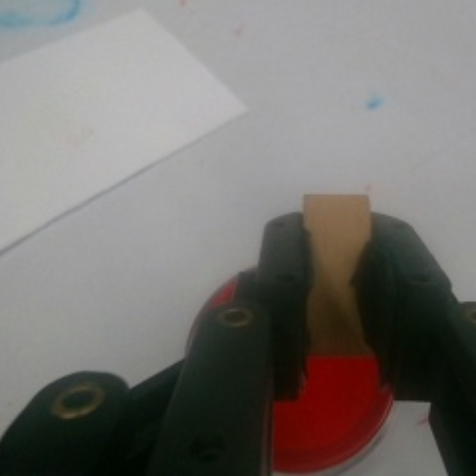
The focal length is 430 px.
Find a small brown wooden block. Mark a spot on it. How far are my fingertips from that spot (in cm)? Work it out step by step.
Where the fingertips would meet: at (334, 262), depth ~ 11.2 cm
Small brown wooden block: at (338, 213), depth ~ 9.8 cm
Ahead = object depth - fingertip depth = 9.8 - 11.2 = -1.4 cm
Right of the fingertips ~ 0.0 cm
Down from the fingertips ~ -1.2 cm
Total distance = sqrt(ahead**2 + right**2 + down**2) = sqrt((-1.4)**2 + 0.0**2 + (-1.2)**2) = 1.8 cm
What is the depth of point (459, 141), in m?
0.238
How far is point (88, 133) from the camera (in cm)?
21.3
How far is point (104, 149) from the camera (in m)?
0.209
